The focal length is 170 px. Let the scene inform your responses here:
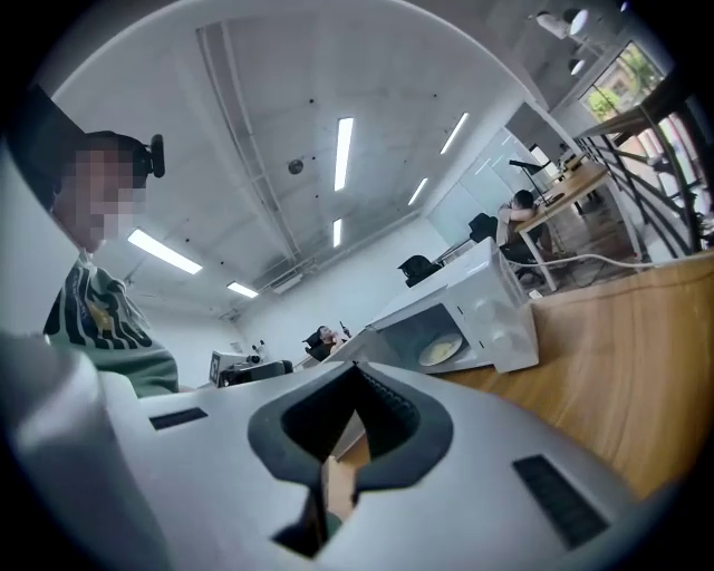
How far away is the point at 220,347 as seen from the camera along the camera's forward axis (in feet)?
11.38

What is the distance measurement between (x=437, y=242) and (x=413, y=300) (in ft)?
21.27

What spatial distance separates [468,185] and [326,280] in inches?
207.66

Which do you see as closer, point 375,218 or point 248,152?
point 248,152

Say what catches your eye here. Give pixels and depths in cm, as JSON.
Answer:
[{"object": "plate", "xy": [438, 352], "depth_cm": 46.9}]

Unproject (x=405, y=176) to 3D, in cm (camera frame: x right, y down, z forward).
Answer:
(153.5, -352.6, 493.0)

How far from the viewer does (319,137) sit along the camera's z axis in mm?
2236

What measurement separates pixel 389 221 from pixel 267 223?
14.051 feet

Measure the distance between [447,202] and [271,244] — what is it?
17.995 feet

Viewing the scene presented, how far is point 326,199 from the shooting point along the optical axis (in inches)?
150.21

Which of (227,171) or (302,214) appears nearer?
(227,171)

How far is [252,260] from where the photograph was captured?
3681 mm

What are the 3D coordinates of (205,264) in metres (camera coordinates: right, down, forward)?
(-3.030, -0.376, 2.676)

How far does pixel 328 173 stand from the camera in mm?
3119

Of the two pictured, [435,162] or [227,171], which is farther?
[435,162]

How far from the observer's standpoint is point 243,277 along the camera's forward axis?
391.5cm

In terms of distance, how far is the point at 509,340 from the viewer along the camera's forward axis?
0.25 m

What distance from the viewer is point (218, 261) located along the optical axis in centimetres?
288.5
